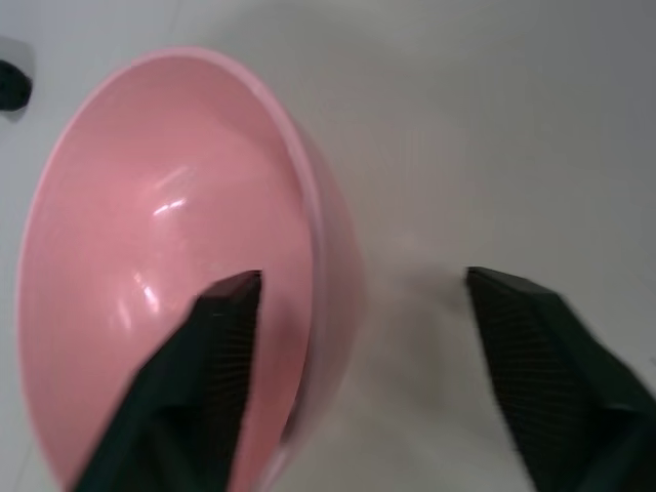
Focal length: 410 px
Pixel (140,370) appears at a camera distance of 6.5 cm.
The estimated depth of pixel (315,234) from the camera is 8.5 cm.
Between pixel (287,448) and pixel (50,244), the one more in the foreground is pixel (287,448).
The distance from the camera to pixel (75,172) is 15.3 cm.
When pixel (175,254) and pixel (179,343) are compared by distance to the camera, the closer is pixel (179,343).
